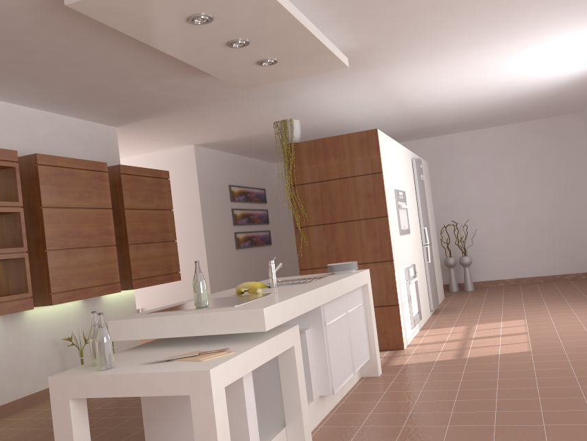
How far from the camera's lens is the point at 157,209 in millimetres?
6350

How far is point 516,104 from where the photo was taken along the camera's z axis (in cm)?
800

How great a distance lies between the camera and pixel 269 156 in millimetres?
9993

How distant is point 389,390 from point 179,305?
1685 mm

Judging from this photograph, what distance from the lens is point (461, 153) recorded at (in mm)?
9864

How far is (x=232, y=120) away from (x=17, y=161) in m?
2.74

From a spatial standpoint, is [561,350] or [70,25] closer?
[70,25]

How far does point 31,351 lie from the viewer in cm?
497

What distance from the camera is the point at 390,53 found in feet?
16.4

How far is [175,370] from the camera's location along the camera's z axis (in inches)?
90.3

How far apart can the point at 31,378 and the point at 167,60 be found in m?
2.77

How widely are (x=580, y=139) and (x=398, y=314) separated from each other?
550 cm

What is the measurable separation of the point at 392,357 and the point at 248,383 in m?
2.69

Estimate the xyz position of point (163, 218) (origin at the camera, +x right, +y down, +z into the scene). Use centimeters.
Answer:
(-137, -2, 645)

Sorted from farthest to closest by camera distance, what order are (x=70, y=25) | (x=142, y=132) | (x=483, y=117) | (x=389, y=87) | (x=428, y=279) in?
(x=483, y=117)
(x=428, y=279)
(x=142, y=132)
(x=389, y=87)
(x=70, y=25)

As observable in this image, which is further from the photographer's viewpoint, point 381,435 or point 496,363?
point 496,363

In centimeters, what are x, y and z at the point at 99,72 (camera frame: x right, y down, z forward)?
(-145, -111, 456)

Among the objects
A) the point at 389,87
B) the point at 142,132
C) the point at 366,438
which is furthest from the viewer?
the point at 142,132

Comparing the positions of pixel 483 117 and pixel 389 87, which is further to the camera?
pixel 483 117

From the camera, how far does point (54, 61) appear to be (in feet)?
13.8

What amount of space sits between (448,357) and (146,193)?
3.31m

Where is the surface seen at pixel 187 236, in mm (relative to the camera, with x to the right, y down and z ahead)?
(-1412, 216, 8134)

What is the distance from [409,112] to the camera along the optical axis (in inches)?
300
